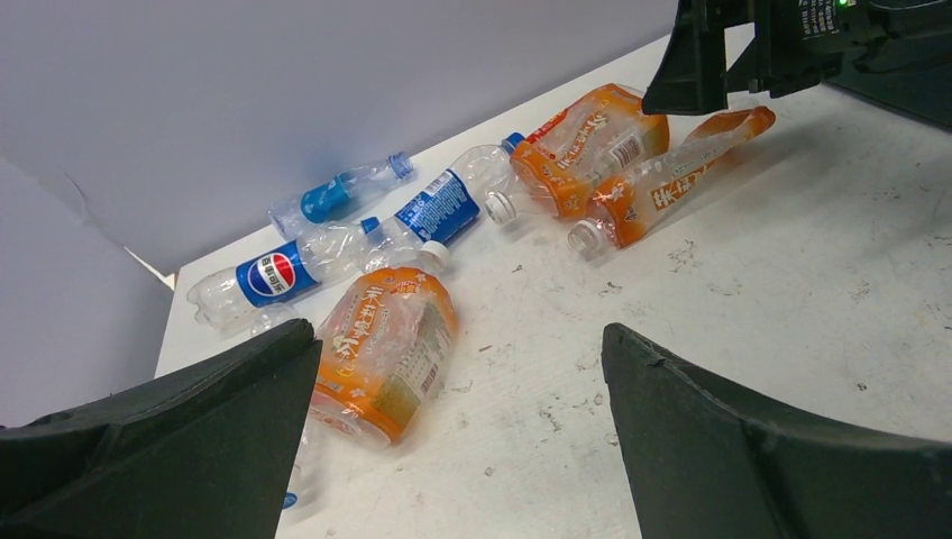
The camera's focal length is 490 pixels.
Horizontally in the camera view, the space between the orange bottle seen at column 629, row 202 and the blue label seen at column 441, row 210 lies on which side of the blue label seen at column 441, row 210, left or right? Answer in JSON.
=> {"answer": "right"}
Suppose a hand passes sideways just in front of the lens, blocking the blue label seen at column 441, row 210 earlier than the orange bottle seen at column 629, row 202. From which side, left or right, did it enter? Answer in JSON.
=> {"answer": "left"}
